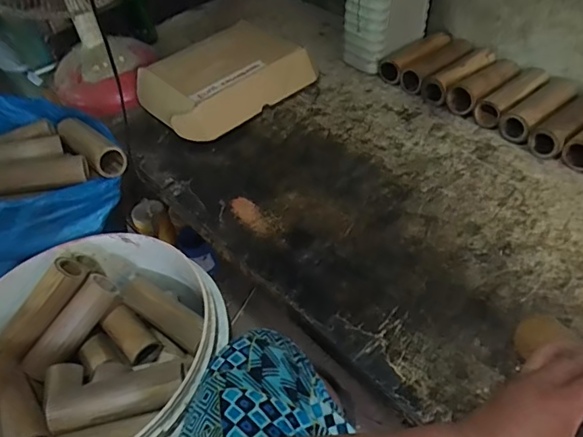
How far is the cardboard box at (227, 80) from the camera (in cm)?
94.2
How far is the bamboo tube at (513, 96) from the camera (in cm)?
89.6
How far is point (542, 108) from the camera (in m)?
0.840
